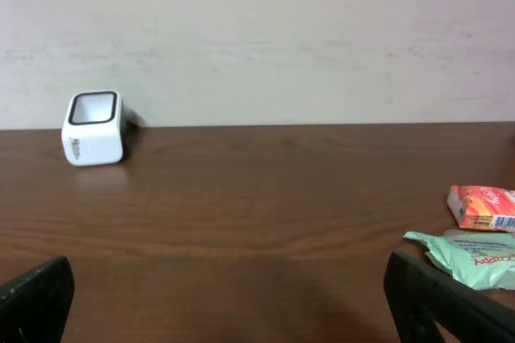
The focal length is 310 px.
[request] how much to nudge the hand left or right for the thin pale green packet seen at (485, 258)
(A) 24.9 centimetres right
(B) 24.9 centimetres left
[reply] A
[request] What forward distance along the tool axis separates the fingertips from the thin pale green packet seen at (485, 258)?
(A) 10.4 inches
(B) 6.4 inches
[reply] B
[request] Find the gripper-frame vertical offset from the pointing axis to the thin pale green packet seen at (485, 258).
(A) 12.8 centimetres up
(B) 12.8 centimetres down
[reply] B
